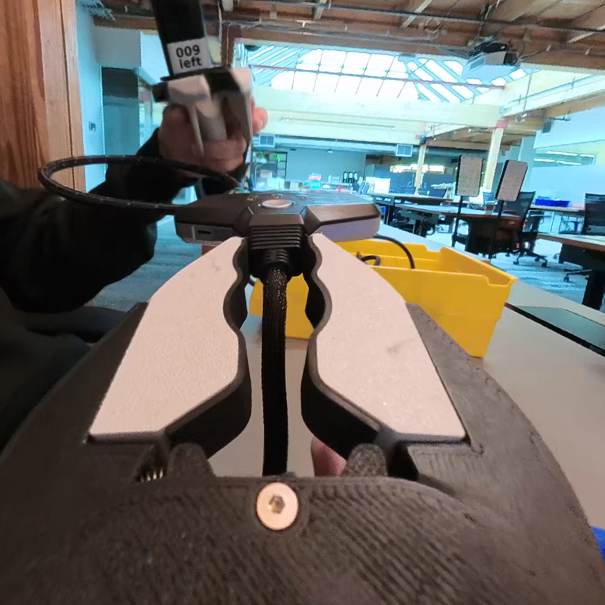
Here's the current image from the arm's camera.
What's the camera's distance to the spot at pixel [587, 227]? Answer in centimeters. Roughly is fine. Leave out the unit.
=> 417
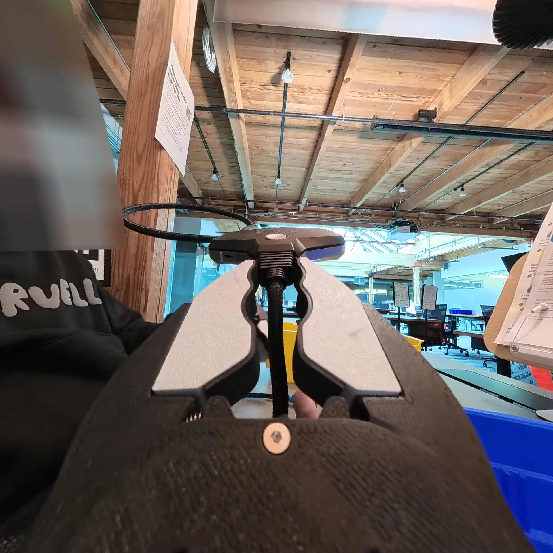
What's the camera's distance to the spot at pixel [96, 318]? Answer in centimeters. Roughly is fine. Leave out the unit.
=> 43
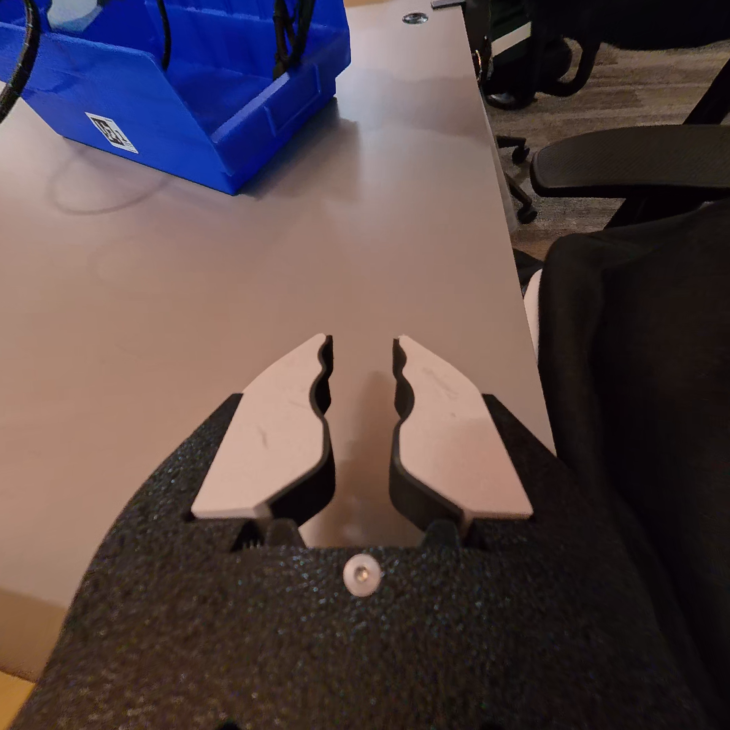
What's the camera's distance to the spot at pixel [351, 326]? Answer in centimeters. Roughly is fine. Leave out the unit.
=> 21
